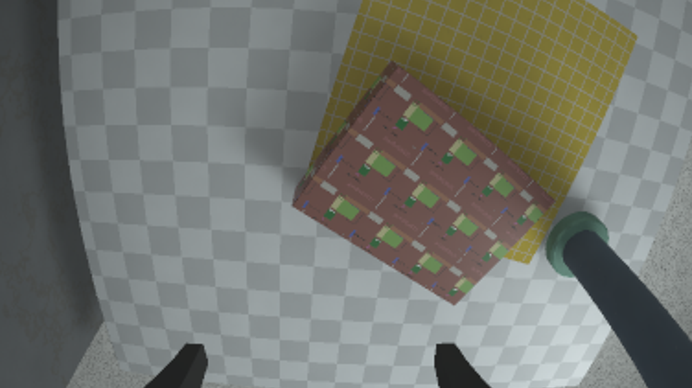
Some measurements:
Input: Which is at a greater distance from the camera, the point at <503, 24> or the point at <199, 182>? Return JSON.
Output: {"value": "point at <199, 182>"}
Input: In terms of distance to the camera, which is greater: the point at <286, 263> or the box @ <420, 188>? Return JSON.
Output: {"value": "point at <286, 263>"}
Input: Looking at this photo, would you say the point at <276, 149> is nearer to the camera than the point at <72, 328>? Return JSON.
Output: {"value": true}
